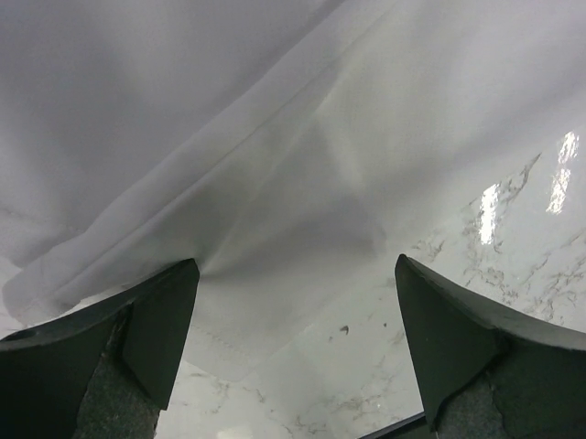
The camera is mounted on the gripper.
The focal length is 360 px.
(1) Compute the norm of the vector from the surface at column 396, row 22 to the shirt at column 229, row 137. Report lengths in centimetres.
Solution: 6.5 centimetres
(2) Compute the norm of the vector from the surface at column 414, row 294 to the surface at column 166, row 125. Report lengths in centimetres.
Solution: 10.1 centimetres
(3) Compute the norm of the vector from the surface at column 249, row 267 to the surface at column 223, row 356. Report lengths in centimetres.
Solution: 6.9 centimetres
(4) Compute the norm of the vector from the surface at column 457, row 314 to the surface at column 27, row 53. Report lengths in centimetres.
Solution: 13.2 centimetres
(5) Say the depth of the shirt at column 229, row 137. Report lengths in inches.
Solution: 4.8 inches
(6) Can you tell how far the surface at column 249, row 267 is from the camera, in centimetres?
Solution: 15.9 centimetres
